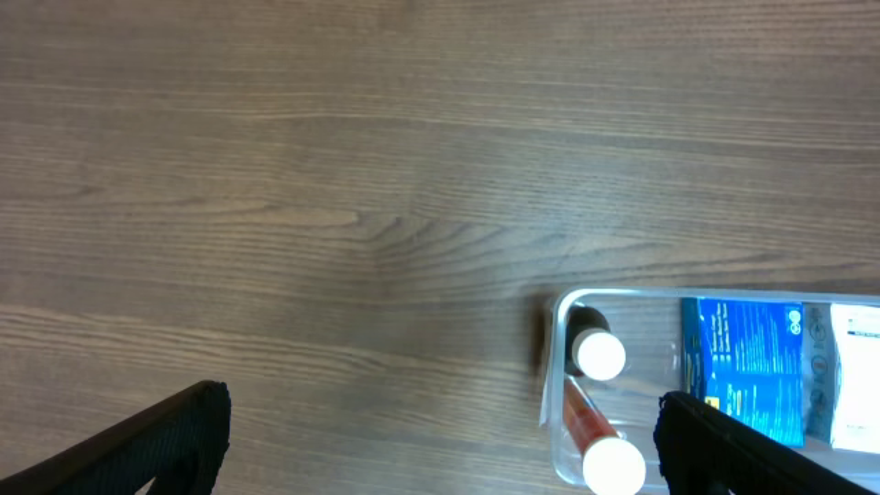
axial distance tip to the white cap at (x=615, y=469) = 4 in.
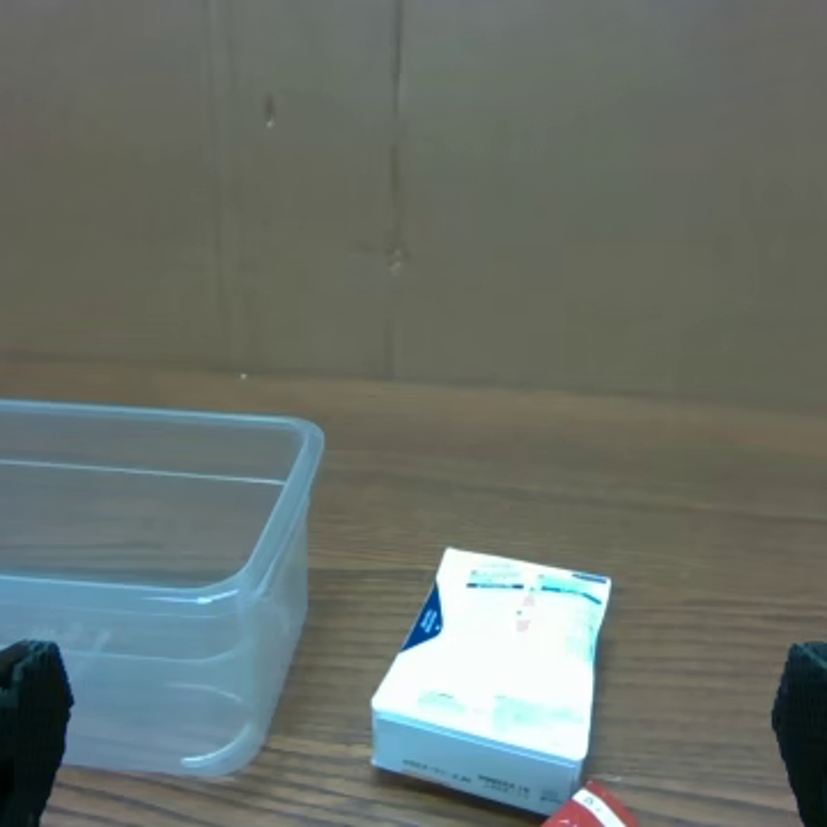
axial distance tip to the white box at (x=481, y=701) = 5 in.
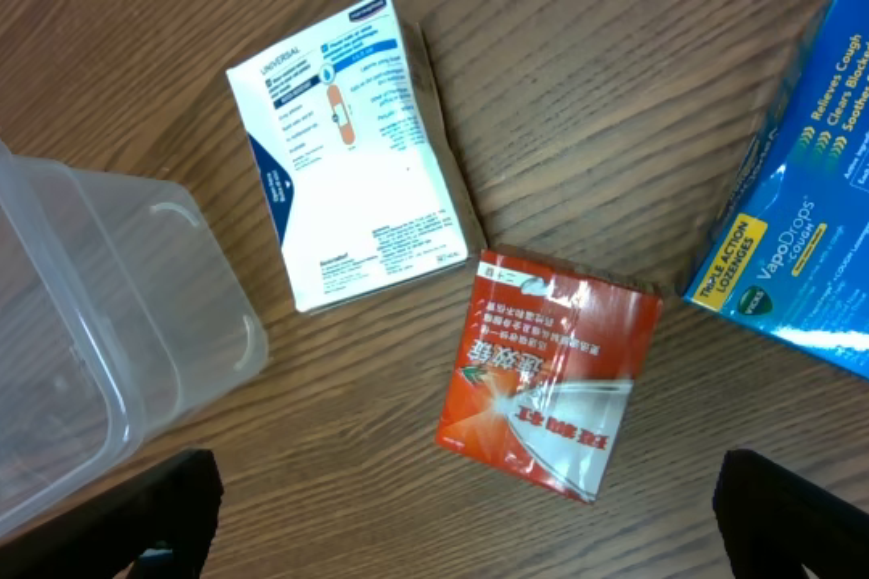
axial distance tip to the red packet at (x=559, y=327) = 4 in.
